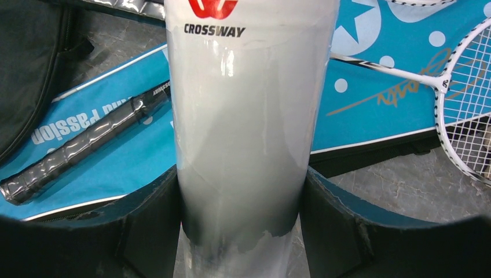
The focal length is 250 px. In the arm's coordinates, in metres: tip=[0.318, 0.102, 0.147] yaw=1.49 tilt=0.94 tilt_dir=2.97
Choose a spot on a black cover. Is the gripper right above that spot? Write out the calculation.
Black cover: at (41, 43)
Spot straight below the gripper: (241, 168)
Error right in the image ≈ -0.182 m
Error up in the image ≈ 0.114 m
Image right, in the arm's axes = (cos(yaw), sin(yaw)) = (cos(1.49), sin(1.49)) = (0.081, 0.997)
Image up, in the arm's axes = (-sin(yaw), cos(yaw)) = (-0.997, 0.081)
Move = error right × image right + error up × image up = -0.182 × (0.081, 0.997) + 0.114 × (-0.997, 0.081) = (-0.128, -0.172) m
Goal = tip + move = (0.318, 0.102) + (-0.128, -0.172) = (0.190, -0.070) m
Length of the move = √((-0.128)² + (-0.172)²) = 0.214 m
Lined up (within 0.02 m)? 0.214 ≥ 0.02, so no
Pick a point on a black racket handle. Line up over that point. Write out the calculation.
Black racket handle: at (26, 185)
Spot straight below the gripper: (241, 168)
Error right in the image ≈ -0.192 m
Error up in the image ≈ -0.022 m
Image right, in the arm's axes = (cos(yaw), sin(yaw)) = (cos(1.49), sin(1.49)) = (0.081, 0.997)
Image up, in the arm's axes = (-sin(yaw), cos(yaw)) = (-0.997, 0.081)
Move = error right × image right + error up × image up = -0.192 × (0.081, 0.997) + (-0.022) × (-0.997, 0.081) = (0.006, -0.193) m
Goal = tip + move = (0.318, 0.102) + (0.006, -0.193) = (0.324, -0.091) m
Length of the move = √(0.006² + (-0.193)²) = 0.193 m
Lined up before moving (within 0.02 m)? 0.193 ≥ 0.02, so no
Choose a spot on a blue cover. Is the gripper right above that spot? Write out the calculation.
Blue cover: at (377, 109)
Spot straight below the gripper: (241, 168)
Error right in the image ≈ 0.170 m
Error up in the image ≈ 0.057 m
Image right, in the arm's axes = (cos(yaw), sin(yaw)) = (cos(1.49), sin(1.49)) = (0.081, 0.997)
Image up, in the arm's axes = (-sin(yaw), cos(yaw)) = (-0.997, 0.081)
Move = error right × image right + error up × image up = 0.170 × (0.081, 0.997) + 0.057 × (-0.997, 0.081) = (-0.043, 0.174) m
Goal = tip + move = (0.318, 0.102) + (-0.043, 0.174) = (0.275, 0.276) m
Length of the move = √((-0.043)² + 0.174²) = 0.179 m
Lined up (within 0.02 m)? 0.179 ≥ 0.02, so no
